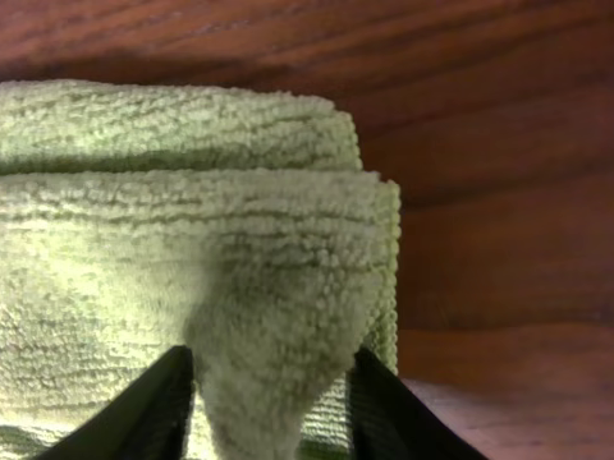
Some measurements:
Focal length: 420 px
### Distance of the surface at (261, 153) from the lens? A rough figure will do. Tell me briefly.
The depth of the surface at (261, 153) is 3 in.

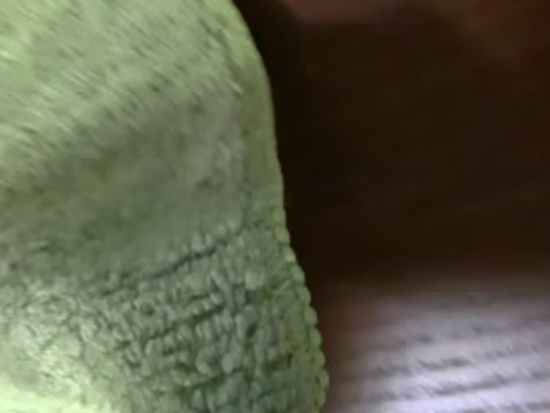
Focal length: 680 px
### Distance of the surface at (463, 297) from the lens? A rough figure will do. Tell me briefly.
The depth of the surface at (463, 297) is 4 in.

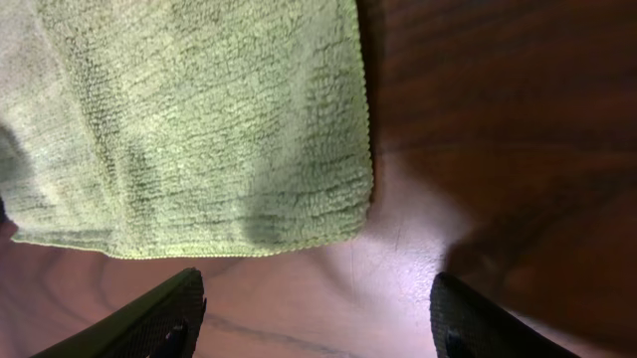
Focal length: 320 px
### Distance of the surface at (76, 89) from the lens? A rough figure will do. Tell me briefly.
The depth of the surface at (76, 89) is 6 in.

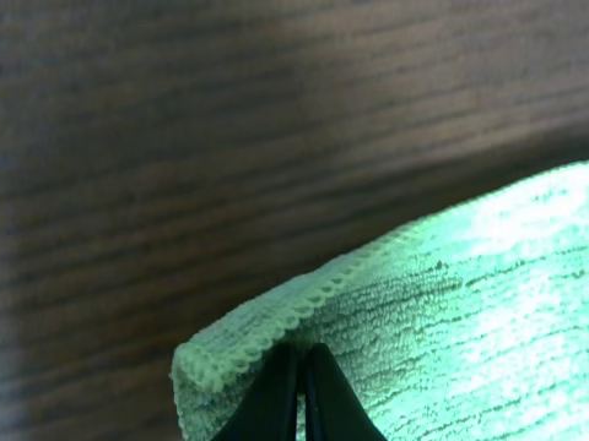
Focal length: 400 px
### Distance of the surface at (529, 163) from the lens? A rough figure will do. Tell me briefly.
The depth of the surface at (529, 163) is 5 in.

